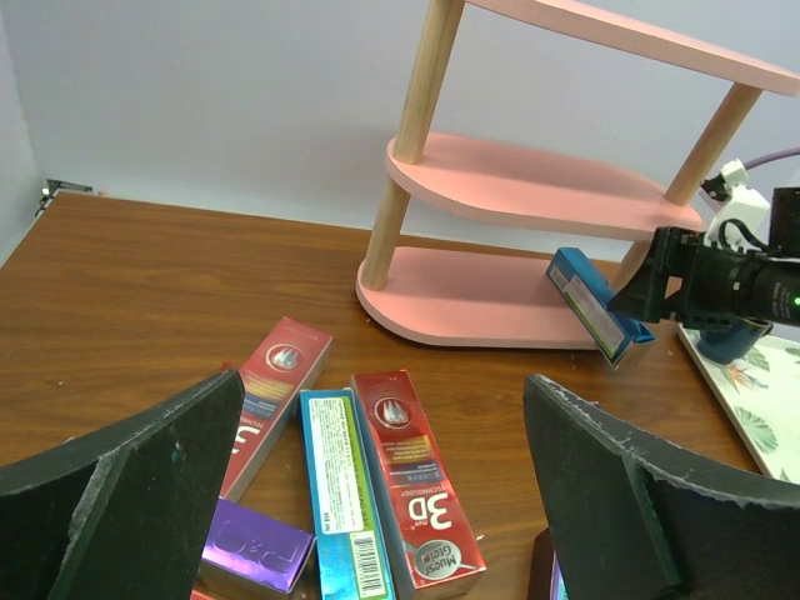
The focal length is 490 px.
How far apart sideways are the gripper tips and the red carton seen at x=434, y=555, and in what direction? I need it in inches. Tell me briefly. Best guess: 1.1 inches right.
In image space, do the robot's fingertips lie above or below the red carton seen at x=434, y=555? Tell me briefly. The robot's fingertips appear above the red carton seen at x=434, y=555 in the photo.
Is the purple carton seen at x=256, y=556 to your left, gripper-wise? Yes
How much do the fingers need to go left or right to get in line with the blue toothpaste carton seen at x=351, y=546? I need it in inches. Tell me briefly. Probably 1.2 inches left.
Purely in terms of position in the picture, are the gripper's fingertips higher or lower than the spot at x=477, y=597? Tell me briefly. The gripper's fingertips are higher in the picture.
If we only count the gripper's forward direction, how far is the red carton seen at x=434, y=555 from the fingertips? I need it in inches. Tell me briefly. Close to 0.7 inches.
